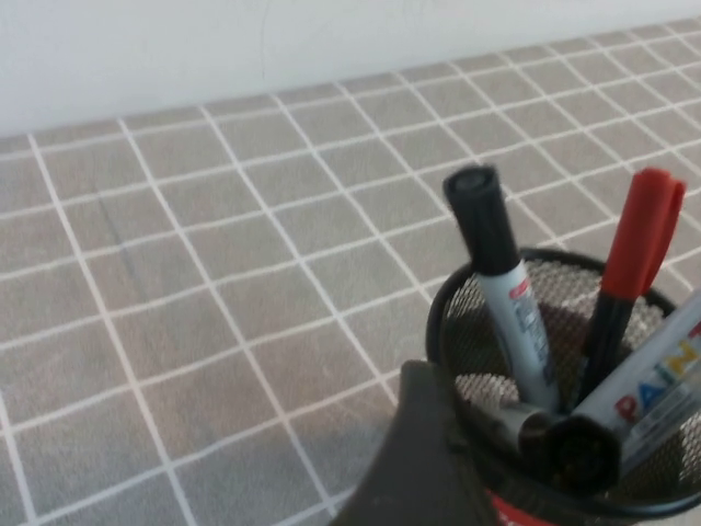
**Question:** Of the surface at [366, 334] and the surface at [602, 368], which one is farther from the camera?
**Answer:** surface at [366, 334]

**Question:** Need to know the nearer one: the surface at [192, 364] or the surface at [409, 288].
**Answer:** surface at [192, 364]

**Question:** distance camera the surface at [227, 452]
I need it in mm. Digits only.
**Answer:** 266

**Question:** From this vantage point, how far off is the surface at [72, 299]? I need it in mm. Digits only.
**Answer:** 307

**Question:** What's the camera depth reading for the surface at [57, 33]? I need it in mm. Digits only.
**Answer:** 357

